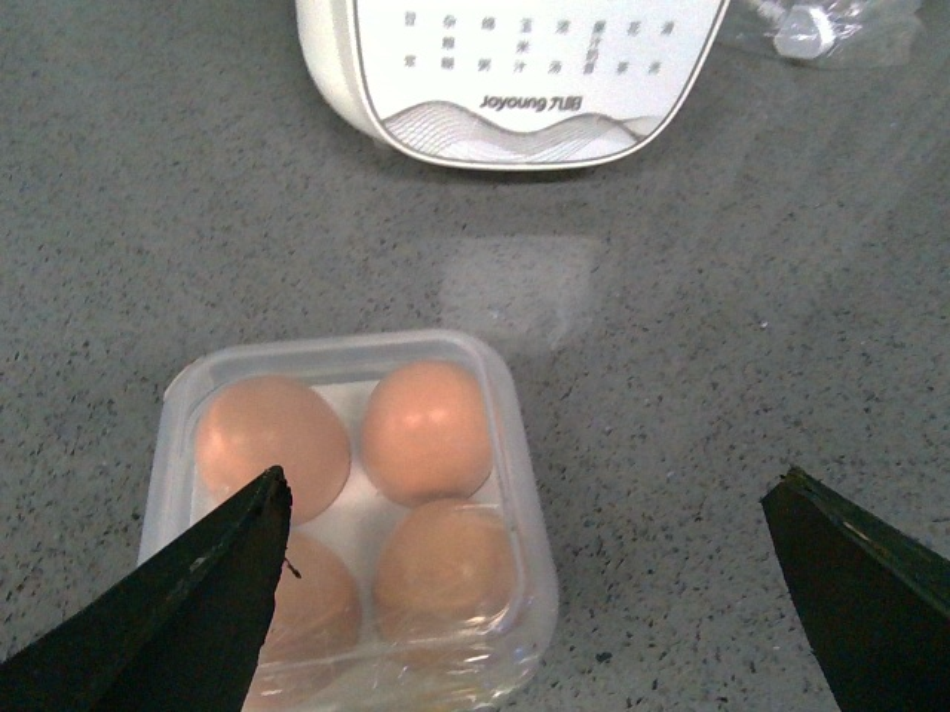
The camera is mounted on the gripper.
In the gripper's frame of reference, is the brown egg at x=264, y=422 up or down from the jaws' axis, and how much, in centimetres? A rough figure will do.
2 cm down
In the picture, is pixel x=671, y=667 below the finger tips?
yes
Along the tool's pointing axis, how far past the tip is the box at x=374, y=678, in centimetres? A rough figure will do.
roughly 1 cm
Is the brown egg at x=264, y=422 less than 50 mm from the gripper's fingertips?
no
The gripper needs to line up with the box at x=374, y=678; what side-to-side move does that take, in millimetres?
34 mm left
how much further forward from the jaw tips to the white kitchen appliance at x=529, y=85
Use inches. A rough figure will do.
roughly 8 in
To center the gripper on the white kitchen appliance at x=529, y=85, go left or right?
right
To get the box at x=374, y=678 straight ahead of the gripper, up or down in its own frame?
down
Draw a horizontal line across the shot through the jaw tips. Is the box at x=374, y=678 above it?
no
